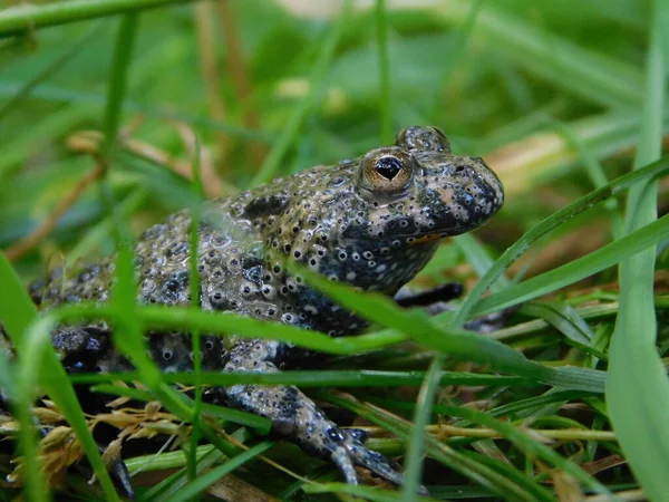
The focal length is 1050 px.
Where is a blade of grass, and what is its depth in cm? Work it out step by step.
Location: (354, 344)
Endpoints: (55, 308), (603, 375)
Apparent span = sqrt((603 - 55)**2 + (375 - 308)**2) = 552 px
Real span ~ 4.4 cm
Distance from the camera = focal length * real span / apparent span = 1050 * 4.4 / 552 = 8.4 cm
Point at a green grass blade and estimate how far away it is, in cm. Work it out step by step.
Location: (314, 379)
Endpoints: (70, 379), (532, 383)
Apparent span = sqrt((532 - 70)**2 + (383 - 379)**2) = 462 px
Real span ~ 4.2 cm
Distance from the camera = focal length * real span / apparent span = 1050 * 4.2 / 462 = 9.5 cm
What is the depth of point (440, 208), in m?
0.11
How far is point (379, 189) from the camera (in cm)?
11.0
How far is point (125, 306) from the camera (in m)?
0.08
